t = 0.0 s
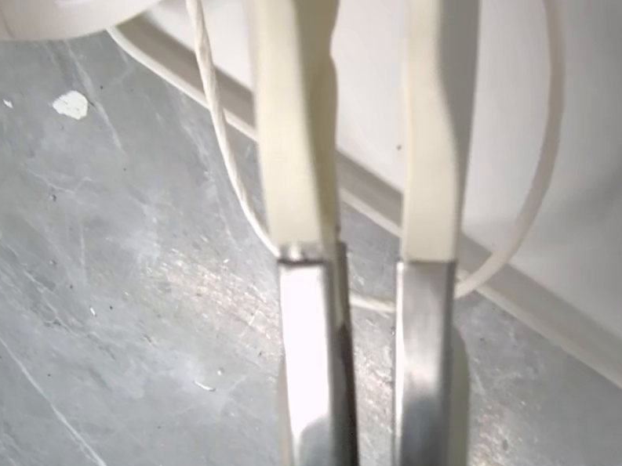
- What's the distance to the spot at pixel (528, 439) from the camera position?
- 157 millimetres
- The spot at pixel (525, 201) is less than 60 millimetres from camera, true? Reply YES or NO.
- NO
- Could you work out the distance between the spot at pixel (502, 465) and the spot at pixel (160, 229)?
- 139 millimetres
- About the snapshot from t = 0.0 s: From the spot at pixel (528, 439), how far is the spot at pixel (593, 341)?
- 39 millimetres
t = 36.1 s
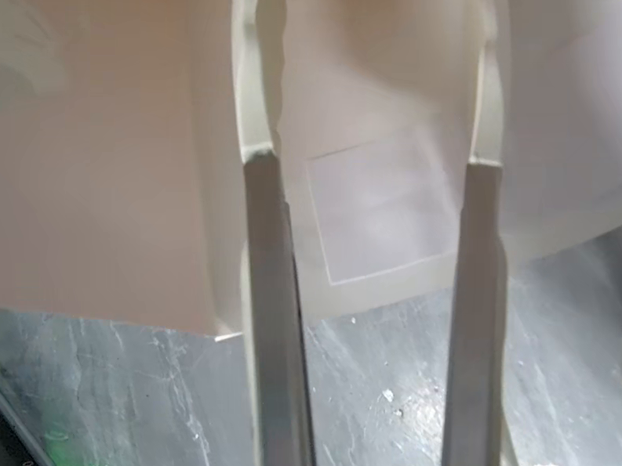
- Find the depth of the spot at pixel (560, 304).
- 158 millimetres
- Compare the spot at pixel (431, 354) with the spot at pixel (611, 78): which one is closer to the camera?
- the spot at pixel (611, 78)
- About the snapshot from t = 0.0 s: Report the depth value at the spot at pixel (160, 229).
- 192 millimetres
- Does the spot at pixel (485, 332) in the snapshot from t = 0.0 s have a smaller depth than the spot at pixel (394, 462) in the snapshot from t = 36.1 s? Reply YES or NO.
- YES
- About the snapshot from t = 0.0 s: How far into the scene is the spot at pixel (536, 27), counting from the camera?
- 143 millimetres
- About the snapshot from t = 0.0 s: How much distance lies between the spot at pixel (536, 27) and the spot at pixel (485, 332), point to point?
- 83 millimetres
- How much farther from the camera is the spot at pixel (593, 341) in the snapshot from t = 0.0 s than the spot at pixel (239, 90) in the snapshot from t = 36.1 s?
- 30 millimetres
